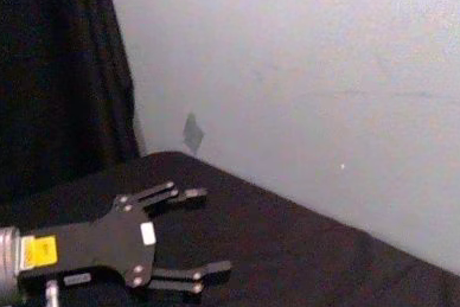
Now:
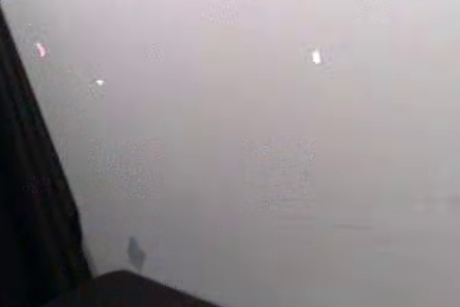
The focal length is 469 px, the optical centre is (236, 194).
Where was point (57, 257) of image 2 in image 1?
[107, 130]
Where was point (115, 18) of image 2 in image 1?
out of view
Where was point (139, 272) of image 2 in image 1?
[194, 154]
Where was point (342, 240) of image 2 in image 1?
out of view
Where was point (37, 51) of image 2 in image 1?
out of view
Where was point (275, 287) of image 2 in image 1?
[358, 180]
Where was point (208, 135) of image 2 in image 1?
out of view
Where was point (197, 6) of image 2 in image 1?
out of view
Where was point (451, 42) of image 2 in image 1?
out of view
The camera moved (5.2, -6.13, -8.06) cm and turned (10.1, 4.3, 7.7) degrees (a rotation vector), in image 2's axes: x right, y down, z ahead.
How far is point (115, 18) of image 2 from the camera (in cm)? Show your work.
Same point in image 1: out of view, so can't triangulate
Depth ~ 66.9 cm
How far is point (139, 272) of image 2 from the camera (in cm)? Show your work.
Same point in image 1: (194, 154)
Lens distortion: small
With the camera's turn undone = (194, 154) rotated by (-10.1, -4.3, -7.7) degrees = (159, 245)
Shift in y = 245 - 272 = -27 px
Pixels from centre = 245 - 194 = 51 px
Depth = (focal length * move down - pixels from centre * move ahead) / shift = (469 * (-6.13) - 51 * (-8.06)) / (-27) = (-2874.97 - (-411.06)) / (-27) = -2463.91 / (-27) = 91.3 cm
